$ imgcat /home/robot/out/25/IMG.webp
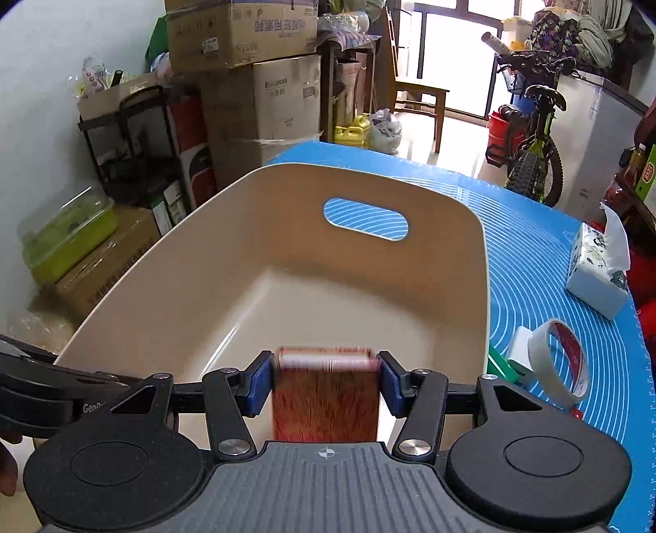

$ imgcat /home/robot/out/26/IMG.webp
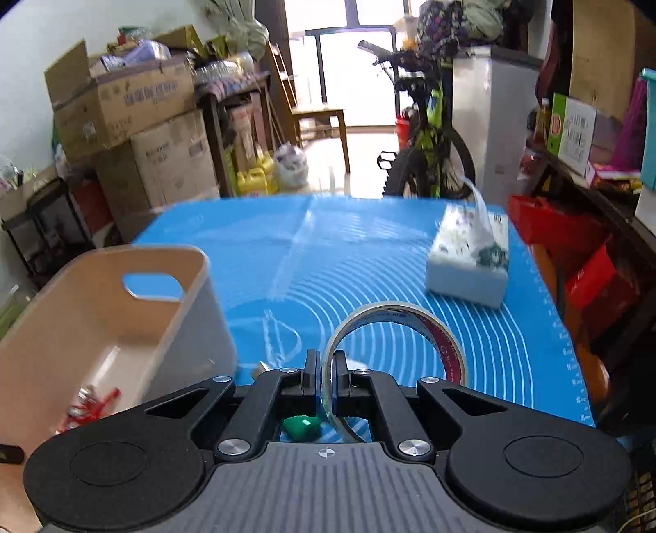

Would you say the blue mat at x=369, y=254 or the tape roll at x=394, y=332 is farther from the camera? The blue mat
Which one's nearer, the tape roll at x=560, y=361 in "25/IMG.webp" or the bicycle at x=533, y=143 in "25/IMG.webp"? The tape roll
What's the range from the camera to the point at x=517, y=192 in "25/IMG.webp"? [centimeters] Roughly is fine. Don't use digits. Fifty-three centimetres
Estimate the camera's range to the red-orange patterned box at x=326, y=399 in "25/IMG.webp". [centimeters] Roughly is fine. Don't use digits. Twelve centimetres
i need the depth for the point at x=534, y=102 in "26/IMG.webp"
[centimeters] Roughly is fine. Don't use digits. Eighty-eight centimetres
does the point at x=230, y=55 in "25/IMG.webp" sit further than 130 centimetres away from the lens No
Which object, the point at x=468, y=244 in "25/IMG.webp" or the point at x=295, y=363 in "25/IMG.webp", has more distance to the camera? The point at x=468, y=244 in "25/IMG.webp"
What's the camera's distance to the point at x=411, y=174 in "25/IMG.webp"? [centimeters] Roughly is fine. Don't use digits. Fifty-one centimetres
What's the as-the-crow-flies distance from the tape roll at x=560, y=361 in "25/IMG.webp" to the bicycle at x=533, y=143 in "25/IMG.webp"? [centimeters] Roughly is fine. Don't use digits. Eighty-three centimetres
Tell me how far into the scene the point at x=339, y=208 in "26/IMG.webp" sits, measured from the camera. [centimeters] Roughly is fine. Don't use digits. Fifty-one centimetres
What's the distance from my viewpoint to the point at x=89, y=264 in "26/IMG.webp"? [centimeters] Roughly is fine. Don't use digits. Twenty-five centimetres
